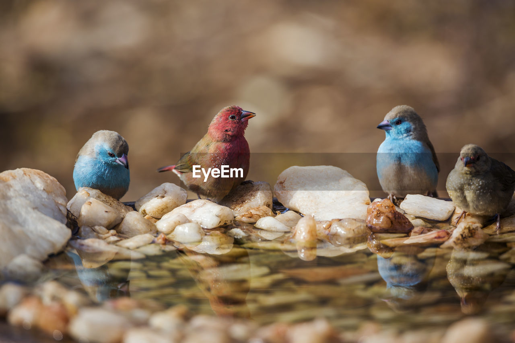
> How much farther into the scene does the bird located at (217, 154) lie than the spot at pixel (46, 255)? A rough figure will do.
about 0.12 m
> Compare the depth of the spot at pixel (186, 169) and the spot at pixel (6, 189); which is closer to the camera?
the spot at pixel (6, 189)
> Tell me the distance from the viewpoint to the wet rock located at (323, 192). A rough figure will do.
about 0.59 m
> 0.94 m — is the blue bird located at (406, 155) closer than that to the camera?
yes
